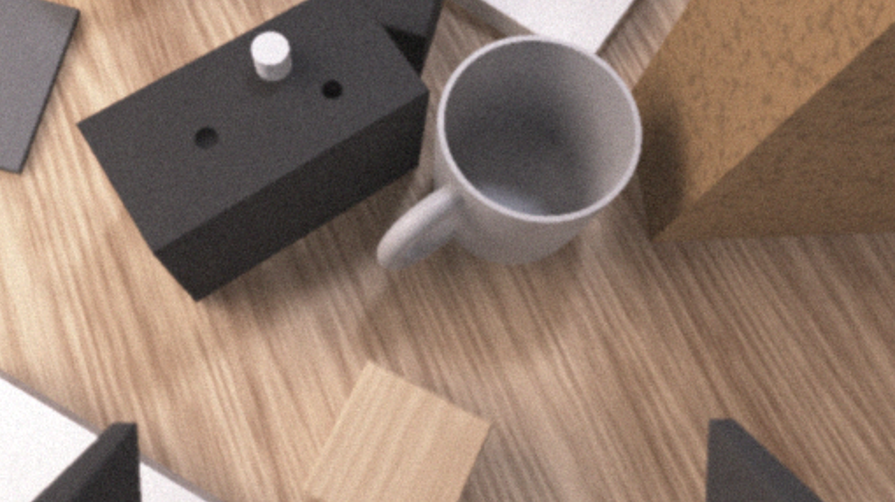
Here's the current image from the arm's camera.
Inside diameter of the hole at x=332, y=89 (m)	0.008 m
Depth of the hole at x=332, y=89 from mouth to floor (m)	0.013 m
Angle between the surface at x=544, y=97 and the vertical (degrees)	4 degrees
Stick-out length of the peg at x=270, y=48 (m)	0.012 m
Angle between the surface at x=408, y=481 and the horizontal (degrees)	0 degrees
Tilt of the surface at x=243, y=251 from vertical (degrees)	0 degrees
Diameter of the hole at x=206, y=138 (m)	0.008 m
